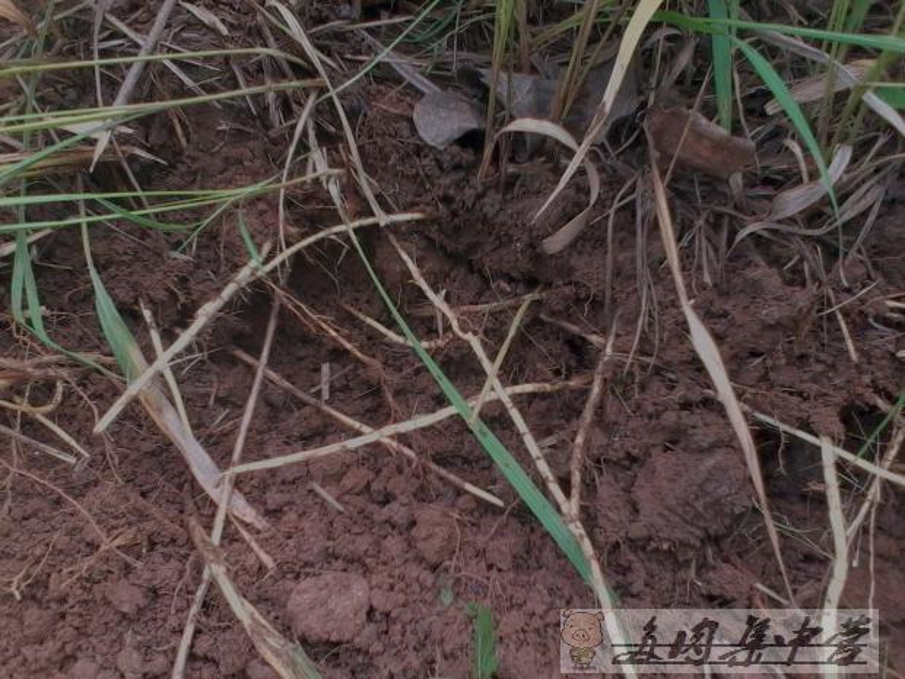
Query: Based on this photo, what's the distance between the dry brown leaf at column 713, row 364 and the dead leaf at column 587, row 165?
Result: 12.8 centimeters
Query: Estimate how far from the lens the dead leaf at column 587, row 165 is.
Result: 51.5 centimeters
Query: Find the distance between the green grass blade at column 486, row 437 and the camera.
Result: 50.7 centimeters
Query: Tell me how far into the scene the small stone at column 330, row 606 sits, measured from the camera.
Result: 47.9 centimeters
